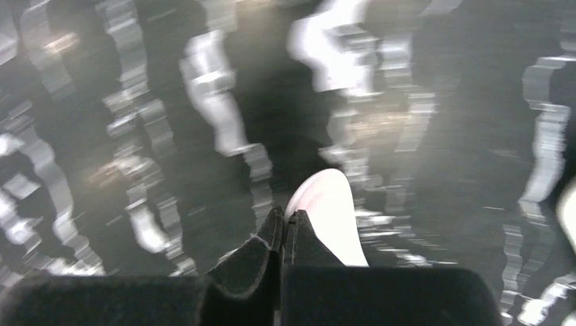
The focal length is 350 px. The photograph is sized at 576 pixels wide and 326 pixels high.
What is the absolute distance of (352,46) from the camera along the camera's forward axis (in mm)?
139

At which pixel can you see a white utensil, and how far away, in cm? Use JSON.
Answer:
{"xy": [327, 210], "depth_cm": 16.3}

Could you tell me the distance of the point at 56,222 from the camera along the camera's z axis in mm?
185

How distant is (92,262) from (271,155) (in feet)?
0.40

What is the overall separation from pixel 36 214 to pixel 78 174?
0.04m

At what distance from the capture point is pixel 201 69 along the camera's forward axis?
14.7cm

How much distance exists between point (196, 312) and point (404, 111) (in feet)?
0.44

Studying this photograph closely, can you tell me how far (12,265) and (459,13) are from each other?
26.0cm

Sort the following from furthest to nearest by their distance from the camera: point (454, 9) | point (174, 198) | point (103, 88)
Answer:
point (174, 198) → point (103, 88) → point (454, 9)

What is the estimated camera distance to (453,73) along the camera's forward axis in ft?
0.46

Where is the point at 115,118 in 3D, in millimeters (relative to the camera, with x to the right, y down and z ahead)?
(-77, -20, 158)

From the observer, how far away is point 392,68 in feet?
0.46

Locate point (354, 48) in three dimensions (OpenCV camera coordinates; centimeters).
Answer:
(2.7, -4.6, 13.9)

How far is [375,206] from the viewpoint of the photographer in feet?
0.56

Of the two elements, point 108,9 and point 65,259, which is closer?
point 108,9

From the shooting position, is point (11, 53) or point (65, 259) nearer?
point (11, 53)

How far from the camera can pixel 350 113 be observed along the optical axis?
0.15 m

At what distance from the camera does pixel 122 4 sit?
138mm
